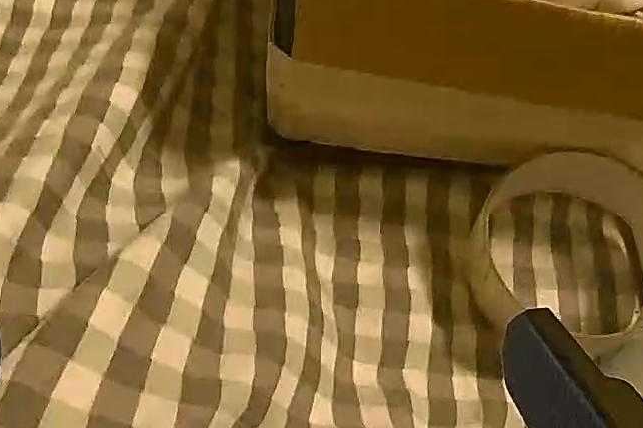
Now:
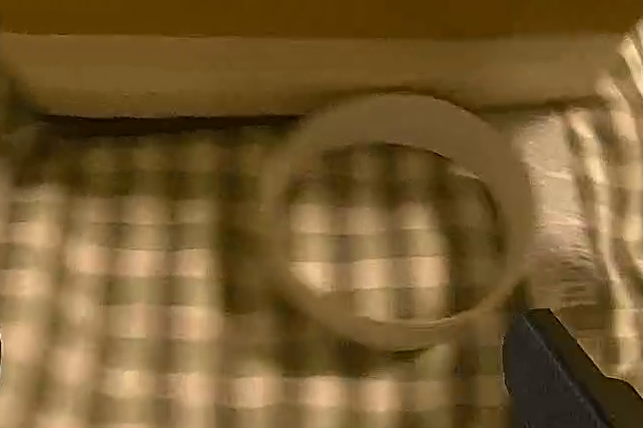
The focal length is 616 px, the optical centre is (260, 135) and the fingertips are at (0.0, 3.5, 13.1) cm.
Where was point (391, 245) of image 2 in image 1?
[557, 279]
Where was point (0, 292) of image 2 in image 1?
[274, 285]
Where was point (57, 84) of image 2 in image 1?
[322, 111]
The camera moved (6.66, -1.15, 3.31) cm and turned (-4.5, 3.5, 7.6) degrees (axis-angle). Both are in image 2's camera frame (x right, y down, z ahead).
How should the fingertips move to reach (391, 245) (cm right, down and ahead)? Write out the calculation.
Same point in image 1: (557, 279)
Lens distortion: too large to triangulate
Depth by eye ≈ 19.0 cm
Right of the camera ≈ 4.2 cm
Down from the camera ≈ 3.5 cm
From the fingertips = (right, down, depth) - fingertips = (4.2, 3.5, 19.0) - (0.0, 3.5, 13.1) = (4.2, 0.0, 5.9) cm
Is that point where the fingertips would close? no
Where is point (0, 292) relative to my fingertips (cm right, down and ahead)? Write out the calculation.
Same point in image 1: (274, 285)
Lens distortion: too large to triangulate
Depth by eye ≈ 16.0 cm
Right of the camera ≈ -7.4 cm
Down from the camera ≈ 4.5 cm
From the fingertips = (right, down, depth) - fingertips = (-7.4, 4.5, 16.0) - (0.0, 3.5, 13.1) = (-7.4, 1.0, 2.9) cm
Is that point where the fingertips would close? no
